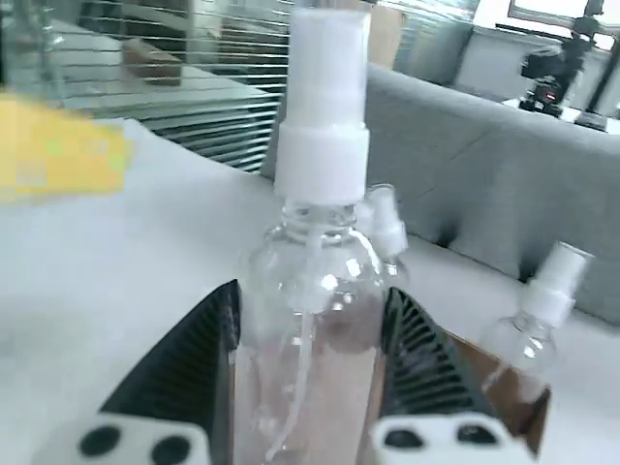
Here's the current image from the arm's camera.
* **pixel x=335, y=173 to pixel x=329, y=348 straight line (mm):** 50
* **camera range to pixel x=37, y=313 (mm):** 318
* **dist pixel x=37, y=313 to pixel x=489, y=285 (mm):** 422
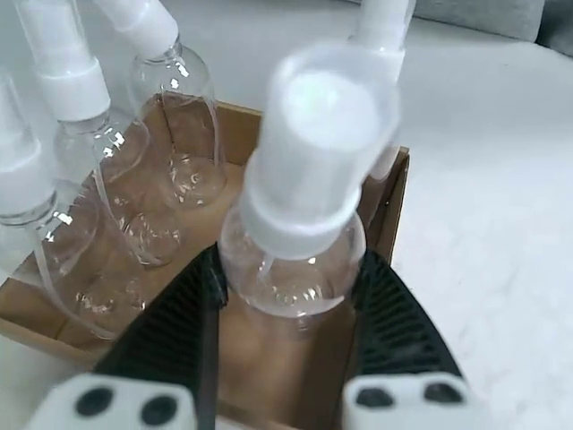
* **pixel x=507, y=238 to pixel x=525, y=45 straight line (mm):** 221
* **camera range to pixel x=525, y=45 (mm):** 376
* **dist pixel x=172, y=253 to pixel x=64, y=196 (mm):** 105
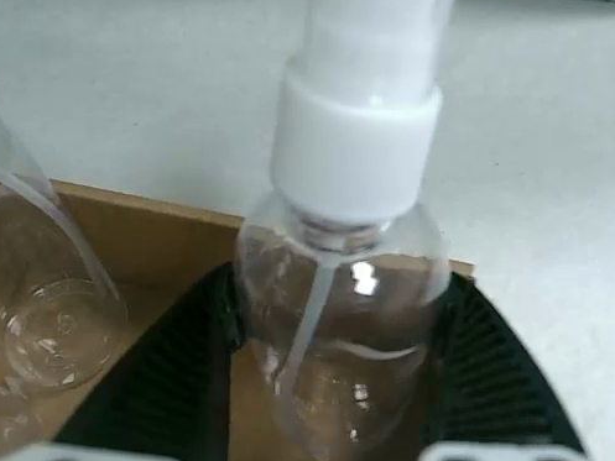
* **pixel x=597, y=449 to pixel x=557, y=415 straight line (mm):** 106
* **camera range to pixel x=557, y=415 (mm):** 86
* **dist pixel x=220, y=115 to pixel x=45, y=325 (mm):** 118
